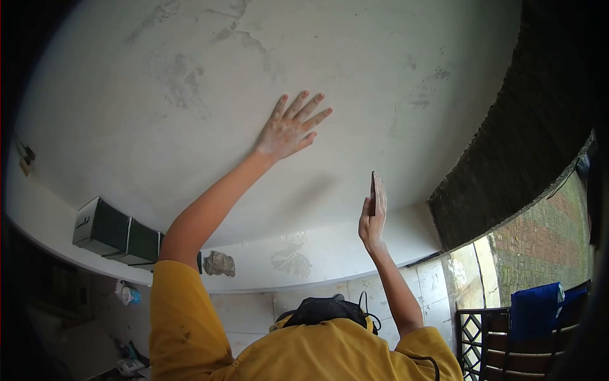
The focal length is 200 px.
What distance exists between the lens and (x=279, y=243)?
101.6cm

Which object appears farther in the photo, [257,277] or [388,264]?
[257,277]

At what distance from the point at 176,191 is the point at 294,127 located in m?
0.40

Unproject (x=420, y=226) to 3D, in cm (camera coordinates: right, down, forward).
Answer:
(71.1, 16.2, 104.0)

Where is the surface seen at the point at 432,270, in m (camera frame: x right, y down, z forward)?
(1.063, 0.587, 1.303)

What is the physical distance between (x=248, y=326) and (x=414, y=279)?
1.40 metres

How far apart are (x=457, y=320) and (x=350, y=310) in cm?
158.3

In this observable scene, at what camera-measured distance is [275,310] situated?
1351 mm

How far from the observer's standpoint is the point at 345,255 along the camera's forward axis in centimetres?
95.0

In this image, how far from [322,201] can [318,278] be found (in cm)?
39.8

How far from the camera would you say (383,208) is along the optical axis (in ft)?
1.41

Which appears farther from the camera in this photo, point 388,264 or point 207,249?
point 207,249

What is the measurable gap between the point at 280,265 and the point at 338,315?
1.978ft

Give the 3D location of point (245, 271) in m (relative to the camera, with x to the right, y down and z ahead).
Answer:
(-0.326, 0.385, 0.980)

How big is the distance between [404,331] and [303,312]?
0.847 ft

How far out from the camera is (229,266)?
97.9 centimetres

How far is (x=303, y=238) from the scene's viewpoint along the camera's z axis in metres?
1.04

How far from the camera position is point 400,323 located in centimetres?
35.3

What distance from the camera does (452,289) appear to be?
1203 millimetres

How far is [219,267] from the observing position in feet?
3.17
